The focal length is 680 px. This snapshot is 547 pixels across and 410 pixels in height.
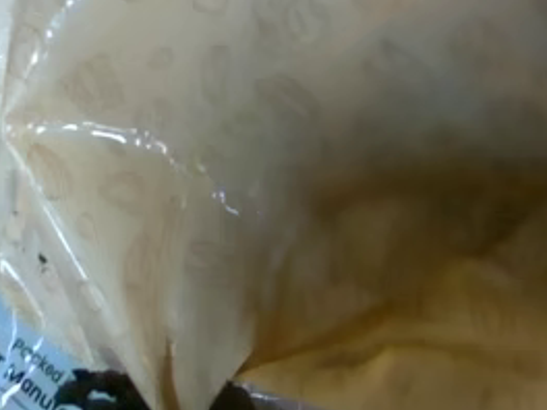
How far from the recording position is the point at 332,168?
0.207 meters

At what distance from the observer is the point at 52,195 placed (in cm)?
17.7

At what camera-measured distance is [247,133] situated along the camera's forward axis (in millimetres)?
198

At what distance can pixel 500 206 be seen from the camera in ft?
0.726

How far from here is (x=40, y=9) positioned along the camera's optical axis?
17.3 cm

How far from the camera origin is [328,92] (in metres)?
0.201

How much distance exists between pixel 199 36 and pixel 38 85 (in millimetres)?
47

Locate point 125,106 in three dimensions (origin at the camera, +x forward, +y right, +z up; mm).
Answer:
(183, -41, 27)

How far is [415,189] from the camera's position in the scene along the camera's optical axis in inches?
8.46

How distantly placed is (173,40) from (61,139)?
0.136 ft

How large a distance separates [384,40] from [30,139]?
10.5cm

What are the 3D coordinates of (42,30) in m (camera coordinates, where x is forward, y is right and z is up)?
(0.173, -0.062, 0.047)

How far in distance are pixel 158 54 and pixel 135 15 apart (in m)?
0.012

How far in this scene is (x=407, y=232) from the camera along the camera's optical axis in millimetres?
215

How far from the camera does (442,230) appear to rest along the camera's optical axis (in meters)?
0.217

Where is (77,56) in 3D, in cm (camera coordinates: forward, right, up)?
(17.6, -5.3, 4.0)
